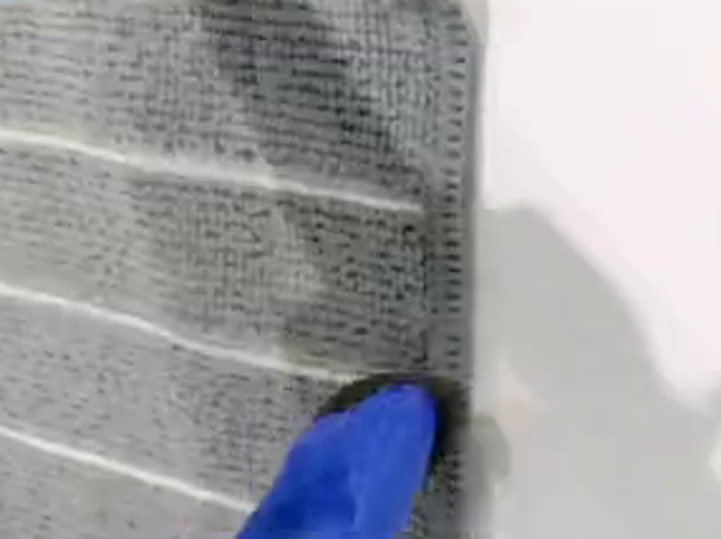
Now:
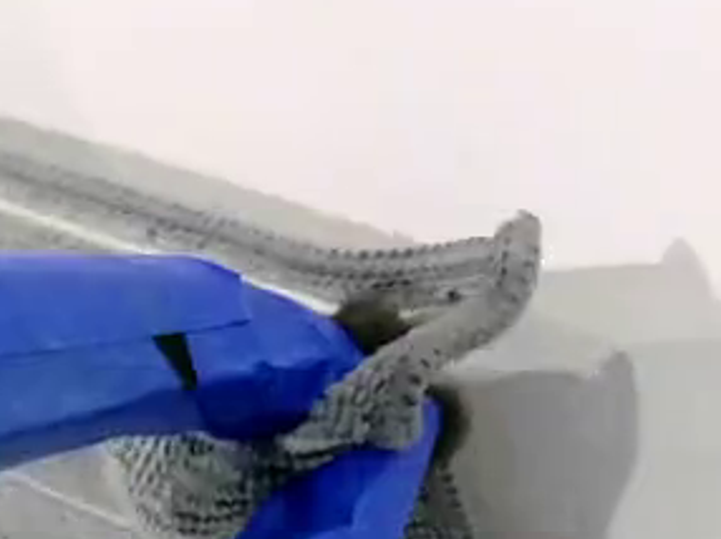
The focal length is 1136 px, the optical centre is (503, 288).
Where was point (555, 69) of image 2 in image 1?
out of view
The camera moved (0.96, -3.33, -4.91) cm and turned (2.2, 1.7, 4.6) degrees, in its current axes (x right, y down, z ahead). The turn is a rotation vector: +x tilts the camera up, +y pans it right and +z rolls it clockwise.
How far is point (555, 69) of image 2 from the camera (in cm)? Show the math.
Match in image 1: out of view, so can't triangulate
Depth ≈ 17.5 cm
